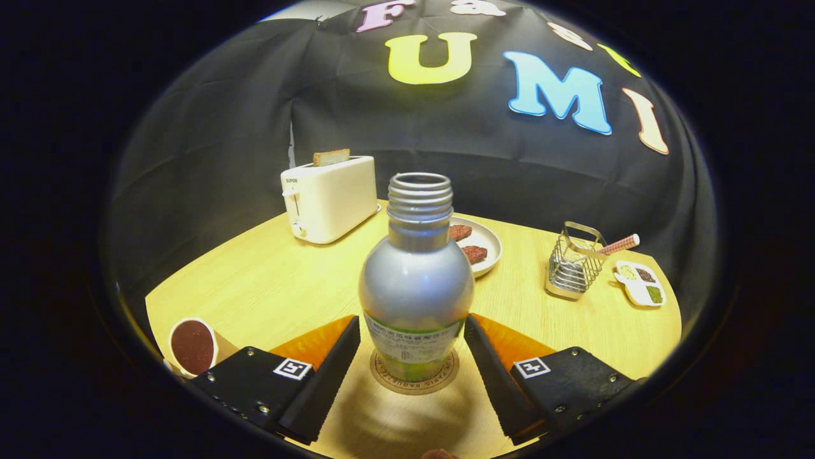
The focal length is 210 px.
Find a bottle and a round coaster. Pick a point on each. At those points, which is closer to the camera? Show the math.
Bottle: at (416, 280), depth ≈ 9.0 cm
Round coaster: at (415, 387), depth ≈ 14.2 cm
Depths: 9.0 < 14.2
Answer: bottle
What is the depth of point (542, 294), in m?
0.250
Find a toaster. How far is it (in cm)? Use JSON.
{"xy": [331, 197], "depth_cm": 39.4}
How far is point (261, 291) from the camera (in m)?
0.271
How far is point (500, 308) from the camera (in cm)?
23.8
